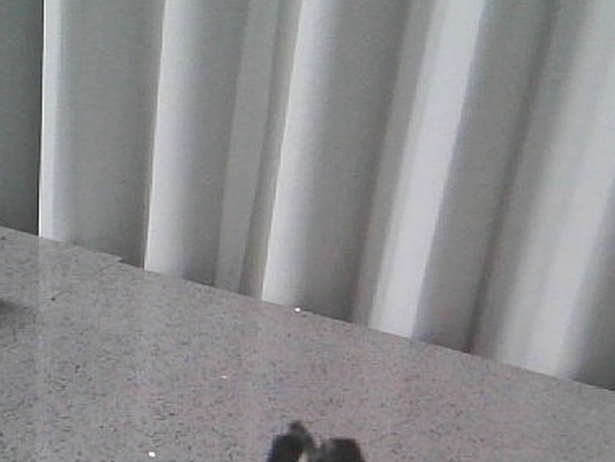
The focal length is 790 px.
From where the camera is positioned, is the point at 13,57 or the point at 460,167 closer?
the point at 460,167

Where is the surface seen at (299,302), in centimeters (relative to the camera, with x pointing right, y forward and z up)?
(-0.8, 73.7, -6.7)

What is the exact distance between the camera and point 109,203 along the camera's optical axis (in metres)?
0.780

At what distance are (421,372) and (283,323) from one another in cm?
12.9

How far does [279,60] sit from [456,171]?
182 mm

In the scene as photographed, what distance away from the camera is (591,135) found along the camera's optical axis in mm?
623

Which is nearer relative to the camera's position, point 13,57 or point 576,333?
point 576,333

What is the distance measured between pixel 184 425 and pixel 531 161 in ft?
1.160

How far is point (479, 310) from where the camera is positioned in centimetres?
70.5

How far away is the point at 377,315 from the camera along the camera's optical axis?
0.723 meters

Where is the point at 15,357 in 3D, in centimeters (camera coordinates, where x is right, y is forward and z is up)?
(-21.0, 57.5, -9.1)

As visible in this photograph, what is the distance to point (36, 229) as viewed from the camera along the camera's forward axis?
829 millimetres

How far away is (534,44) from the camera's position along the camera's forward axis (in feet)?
2.072

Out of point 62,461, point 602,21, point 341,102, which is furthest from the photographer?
point 341,102

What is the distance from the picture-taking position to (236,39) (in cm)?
70.5

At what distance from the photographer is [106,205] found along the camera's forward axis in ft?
2.559

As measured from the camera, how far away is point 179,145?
0.727 meters

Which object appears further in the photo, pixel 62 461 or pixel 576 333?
pixel 576 333

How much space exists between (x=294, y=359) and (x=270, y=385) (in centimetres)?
4.9

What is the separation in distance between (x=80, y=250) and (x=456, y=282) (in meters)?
0.367

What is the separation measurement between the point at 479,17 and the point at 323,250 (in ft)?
0.787

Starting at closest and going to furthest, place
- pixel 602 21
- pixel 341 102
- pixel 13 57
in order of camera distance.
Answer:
1. pixel 602 21
2. pixel 341 102
3. pixel 13 57

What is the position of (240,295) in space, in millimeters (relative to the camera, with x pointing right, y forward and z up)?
(-62, 735, -60)
